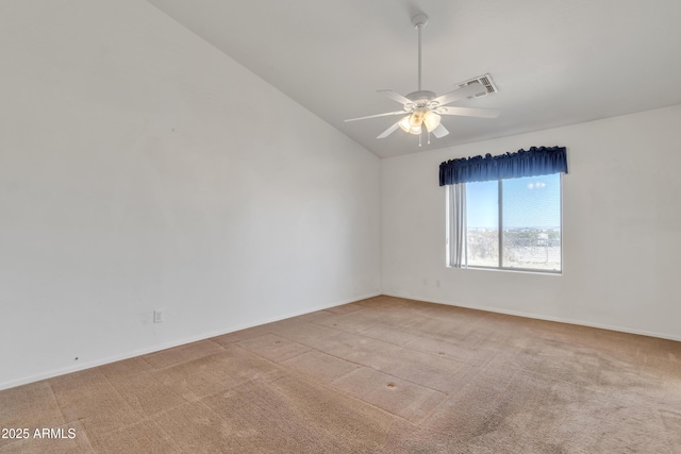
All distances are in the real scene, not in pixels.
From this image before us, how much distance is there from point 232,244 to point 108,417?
2.26 m

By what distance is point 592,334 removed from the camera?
4.00 m

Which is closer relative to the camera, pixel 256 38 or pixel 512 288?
pixel 256 38

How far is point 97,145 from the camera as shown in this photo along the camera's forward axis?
3189 millimetres

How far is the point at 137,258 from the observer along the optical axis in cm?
342

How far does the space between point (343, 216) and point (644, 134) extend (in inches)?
166

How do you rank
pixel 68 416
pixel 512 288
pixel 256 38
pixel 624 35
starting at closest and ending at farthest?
pixel 68 416 < pixel 624 35 < pixel 256 38 < pixel 512 288

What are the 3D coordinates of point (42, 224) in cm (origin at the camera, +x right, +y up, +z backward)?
(-269, 2, -289)

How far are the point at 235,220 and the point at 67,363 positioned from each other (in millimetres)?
2178

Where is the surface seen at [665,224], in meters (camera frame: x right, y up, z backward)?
(3.86, 0.03, -3.82)

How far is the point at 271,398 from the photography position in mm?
2512

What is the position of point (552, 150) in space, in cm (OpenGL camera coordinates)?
(298, 108, -451)

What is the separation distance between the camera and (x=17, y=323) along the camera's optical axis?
2.77m

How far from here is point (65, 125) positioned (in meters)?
3.02

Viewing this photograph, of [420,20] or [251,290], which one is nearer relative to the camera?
[420,20]

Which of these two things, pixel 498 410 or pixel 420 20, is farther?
pixel 420 20

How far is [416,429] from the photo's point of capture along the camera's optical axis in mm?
2117

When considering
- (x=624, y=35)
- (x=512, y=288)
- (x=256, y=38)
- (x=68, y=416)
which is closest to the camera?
(x=68, y=416)

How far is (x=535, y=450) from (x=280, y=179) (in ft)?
13.4

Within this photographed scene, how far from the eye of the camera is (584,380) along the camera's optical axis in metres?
2.79

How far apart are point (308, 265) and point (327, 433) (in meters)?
3.18

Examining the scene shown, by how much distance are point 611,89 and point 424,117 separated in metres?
2.59

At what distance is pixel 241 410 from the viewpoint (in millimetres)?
2338
